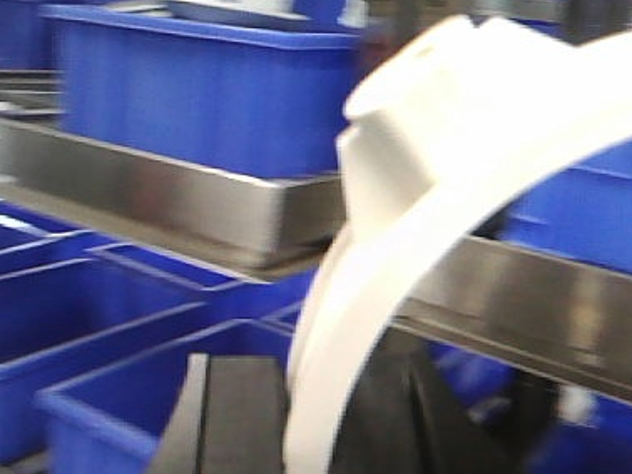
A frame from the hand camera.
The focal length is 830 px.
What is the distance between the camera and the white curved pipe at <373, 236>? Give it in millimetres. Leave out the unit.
99

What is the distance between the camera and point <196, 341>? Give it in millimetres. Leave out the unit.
1536

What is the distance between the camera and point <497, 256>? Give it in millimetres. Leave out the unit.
728

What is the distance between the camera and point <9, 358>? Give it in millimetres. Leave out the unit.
1810

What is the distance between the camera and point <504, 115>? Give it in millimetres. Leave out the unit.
92

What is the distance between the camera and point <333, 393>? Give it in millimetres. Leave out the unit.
94

